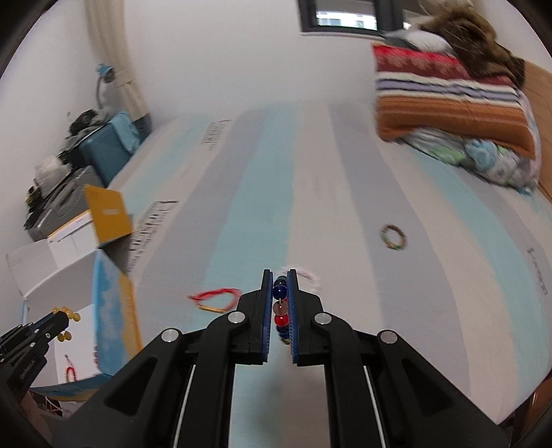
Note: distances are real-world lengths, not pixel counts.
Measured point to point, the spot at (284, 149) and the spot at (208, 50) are 75.1 centimetres apart.
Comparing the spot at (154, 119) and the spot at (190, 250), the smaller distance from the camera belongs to the spot at (190, 250).
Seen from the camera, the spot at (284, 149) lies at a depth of 69.1 centimetres.
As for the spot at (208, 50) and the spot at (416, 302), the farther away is the spot at (208, 50).
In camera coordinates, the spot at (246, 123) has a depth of 88.6 centimetres.
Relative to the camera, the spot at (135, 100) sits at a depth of 83.6 centimetres.
